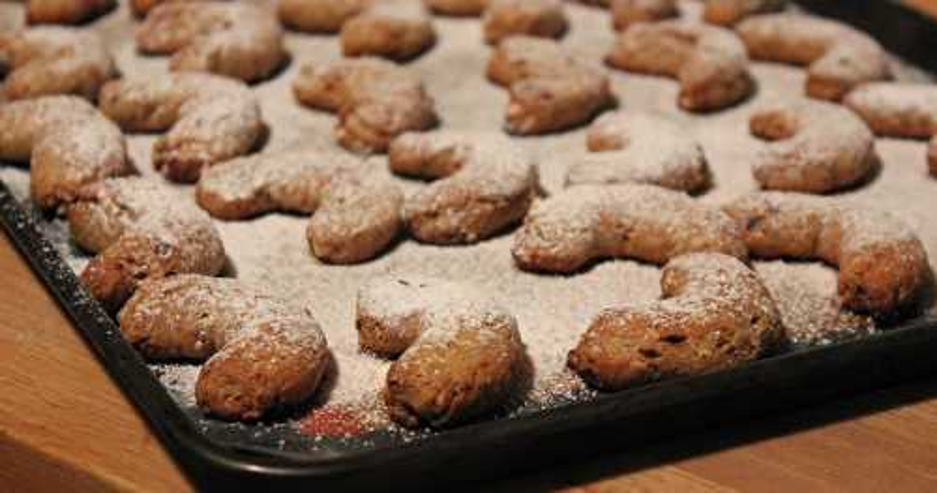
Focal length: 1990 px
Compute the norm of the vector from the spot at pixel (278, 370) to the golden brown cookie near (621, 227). 12.6 cm
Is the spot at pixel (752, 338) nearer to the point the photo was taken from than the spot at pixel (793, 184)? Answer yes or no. Yes
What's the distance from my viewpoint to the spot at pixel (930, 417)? 52.2 cm
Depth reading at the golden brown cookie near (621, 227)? 58.5 cm
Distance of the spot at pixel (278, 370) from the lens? 50.9 cm
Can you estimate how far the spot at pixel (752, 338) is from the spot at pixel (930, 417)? 5.1 cm
